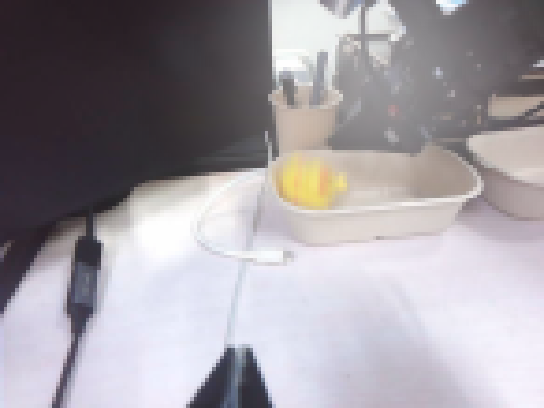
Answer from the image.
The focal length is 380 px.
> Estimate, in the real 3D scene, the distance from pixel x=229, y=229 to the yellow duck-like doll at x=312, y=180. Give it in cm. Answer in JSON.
{"result_cm": 9.1}
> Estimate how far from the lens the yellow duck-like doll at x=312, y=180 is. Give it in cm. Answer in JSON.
{"result_cm": 36.4}
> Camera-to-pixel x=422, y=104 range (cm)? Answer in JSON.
{"result_cm": 25.5}
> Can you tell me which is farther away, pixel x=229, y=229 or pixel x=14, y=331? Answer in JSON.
{"result": "pixel x=229, y=229"}
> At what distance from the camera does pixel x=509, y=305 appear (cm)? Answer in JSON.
{"result_cm": 27.8}
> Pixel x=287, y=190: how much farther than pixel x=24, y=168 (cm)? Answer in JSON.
{"result_cm": 8.5}
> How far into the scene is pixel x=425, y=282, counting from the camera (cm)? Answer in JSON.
{"result_cm": 29.9}
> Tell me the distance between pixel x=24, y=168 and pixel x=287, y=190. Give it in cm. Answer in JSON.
{"result_cm": 21.0}
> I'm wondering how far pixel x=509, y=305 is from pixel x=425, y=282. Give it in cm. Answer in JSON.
{"result_cm": 5.7}
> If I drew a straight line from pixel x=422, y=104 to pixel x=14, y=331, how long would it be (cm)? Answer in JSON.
{"result_cm": 32.2}
